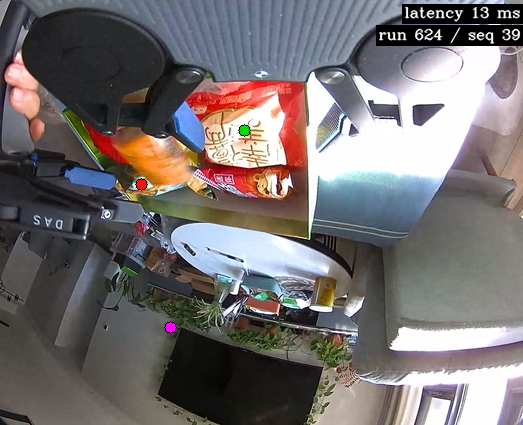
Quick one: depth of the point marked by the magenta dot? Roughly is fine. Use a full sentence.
The distance between the lens and the point marked by the magenta dot is 2.42 m.
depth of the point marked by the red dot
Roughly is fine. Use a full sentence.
Looking through the camera, the point marked by the red dot is about 0.25 m away.
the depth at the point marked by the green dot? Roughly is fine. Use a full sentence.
Looking through the camera, the point marked by the green dot is about 0.19 m away.
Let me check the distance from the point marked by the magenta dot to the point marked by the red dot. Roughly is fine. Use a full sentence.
The 3D distance between the point marked by the magenta dot and the point marked by the red dot comes to 2.73 m.
